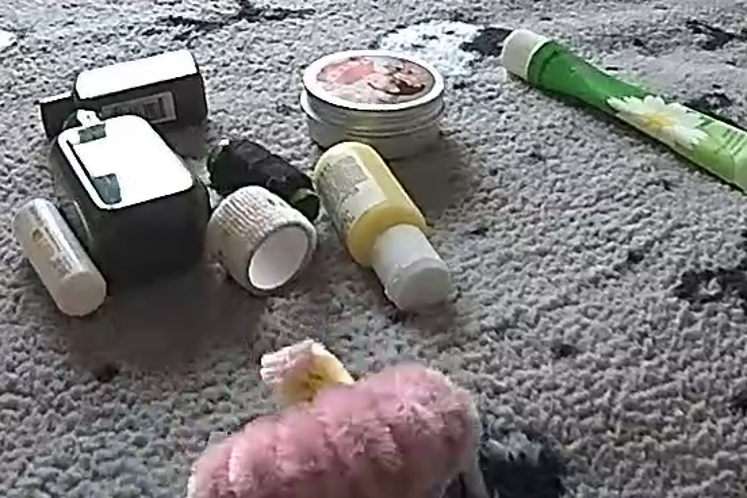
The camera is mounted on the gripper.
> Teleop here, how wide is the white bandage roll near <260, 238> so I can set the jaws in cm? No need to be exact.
roughly 4 centimeters
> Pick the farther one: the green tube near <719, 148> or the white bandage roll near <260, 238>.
the green tube
